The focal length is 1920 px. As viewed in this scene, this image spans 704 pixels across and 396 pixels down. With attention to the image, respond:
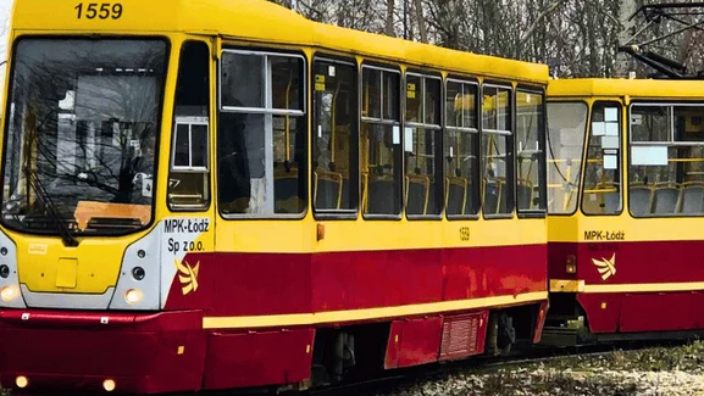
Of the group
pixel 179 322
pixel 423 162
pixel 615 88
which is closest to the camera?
pixel 179 322

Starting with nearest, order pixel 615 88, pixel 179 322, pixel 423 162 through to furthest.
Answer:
pixel 179 322, pixel 423 162, pixel 615 88

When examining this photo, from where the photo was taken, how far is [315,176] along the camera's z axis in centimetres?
1384

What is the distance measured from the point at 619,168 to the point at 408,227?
16.1 ft

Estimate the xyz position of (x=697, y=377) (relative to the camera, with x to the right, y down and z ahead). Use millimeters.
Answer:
(3163, 1645, 17528)

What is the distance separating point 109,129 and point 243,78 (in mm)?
1018

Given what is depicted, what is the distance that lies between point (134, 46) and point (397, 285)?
136 inches

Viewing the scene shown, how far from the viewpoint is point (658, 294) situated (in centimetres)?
1997

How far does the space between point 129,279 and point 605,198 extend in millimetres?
8207

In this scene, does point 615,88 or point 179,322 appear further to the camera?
point 615,88

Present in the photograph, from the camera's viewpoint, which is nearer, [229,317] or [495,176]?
[229,317]

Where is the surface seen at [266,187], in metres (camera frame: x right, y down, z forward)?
(-0.59, -0.08, 13.39)

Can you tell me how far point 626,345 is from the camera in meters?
20.7

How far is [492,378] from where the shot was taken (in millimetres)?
16578

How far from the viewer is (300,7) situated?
42.5 m

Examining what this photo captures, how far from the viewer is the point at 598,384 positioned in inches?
640

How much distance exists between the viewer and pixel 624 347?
2053 centimetres

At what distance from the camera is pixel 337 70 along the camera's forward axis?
14.2m

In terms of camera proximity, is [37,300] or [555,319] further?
[555,319]

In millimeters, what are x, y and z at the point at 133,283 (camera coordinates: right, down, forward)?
(-1417, 554, 12606)

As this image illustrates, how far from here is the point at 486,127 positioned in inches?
669

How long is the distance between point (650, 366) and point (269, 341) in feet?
19.5

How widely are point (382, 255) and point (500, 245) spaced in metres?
2.67
